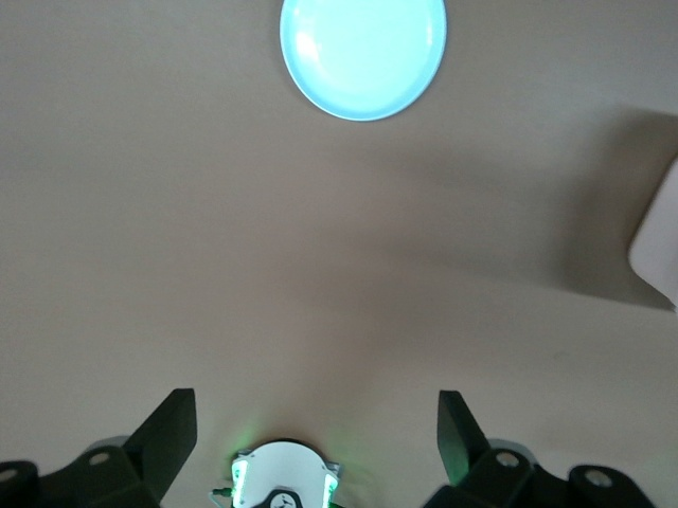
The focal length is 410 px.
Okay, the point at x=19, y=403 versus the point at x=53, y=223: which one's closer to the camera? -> the point at x=53, y=223
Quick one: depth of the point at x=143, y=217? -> about 22.1 in
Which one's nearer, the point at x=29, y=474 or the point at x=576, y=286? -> the point at x=29, y=474
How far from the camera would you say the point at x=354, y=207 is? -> about 21.9 in
